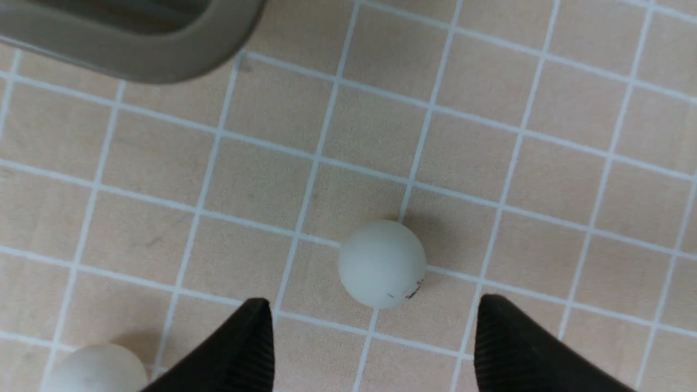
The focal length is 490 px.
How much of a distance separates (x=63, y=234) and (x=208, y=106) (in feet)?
0.291

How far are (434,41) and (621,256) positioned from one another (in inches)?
5.70

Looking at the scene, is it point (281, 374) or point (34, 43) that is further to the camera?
point (281, 374)

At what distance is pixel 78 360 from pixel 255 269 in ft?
0.268

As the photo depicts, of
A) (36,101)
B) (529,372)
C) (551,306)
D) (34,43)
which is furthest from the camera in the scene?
(551,306)

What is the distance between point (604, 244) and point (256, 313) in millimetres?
208

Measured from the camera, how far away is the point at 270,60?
233mm

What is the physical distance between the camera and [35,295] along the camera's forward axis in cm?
23.0

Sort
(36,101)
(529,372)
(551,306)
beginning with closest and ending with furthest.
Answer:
1. (529,372)
2. (36,101)
3. (551,306)

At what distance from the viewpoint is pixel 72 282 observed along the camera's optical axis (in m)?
0.231

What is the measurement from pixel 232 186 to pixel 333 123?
2.24 inches

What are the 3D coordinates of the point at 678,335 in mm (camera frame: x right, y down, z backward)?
(167, 68, -260)

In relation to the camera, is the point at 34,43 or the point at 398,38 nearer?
the point at 34,43

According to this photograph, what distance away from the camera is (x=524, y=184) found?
0.813ft

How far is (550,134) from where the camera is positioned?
248 mm

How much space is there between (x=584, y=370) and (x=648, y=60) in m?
0.224

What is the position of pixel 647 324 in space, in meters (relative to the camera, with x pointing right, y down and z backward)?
(0.150, 0.062, -0.258)

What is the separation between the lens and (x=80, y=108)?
0.227 m

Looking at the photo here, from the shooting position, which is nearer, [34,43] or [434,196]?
[34,43]

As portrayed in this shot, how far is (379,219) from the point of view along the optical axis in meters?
0.242

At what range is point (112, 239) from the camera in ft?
0.759

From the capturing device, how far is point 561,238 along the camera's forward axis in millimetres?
251

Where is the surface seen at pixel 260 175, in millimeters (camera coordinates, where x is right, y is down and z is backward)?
(-47, -14, -236)
